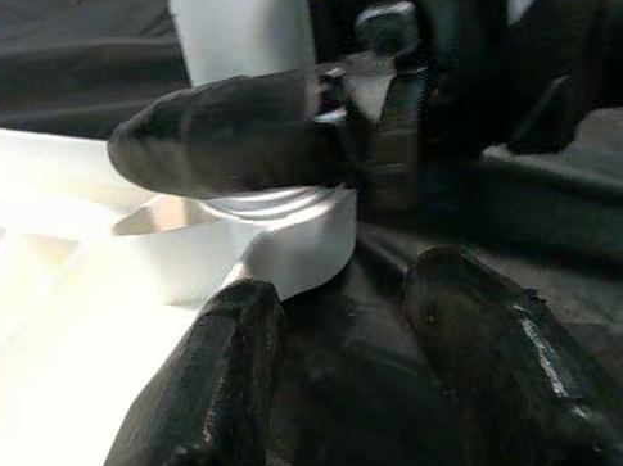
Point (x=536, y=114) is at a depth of 4.2 inches.
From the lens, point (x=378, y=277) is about 8.2 inches away.
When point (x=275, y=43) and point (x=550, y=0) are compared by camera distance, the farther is point (x=275, y=43).
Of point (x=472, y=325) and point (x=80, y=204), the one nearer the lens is point (x=472, y=325).
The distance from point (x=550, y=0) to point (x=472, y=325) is 2.5 inches.
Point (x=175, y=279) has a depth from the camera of 7.1 inches.
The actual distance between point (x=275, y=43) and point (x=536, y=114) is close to 2.7 inches.
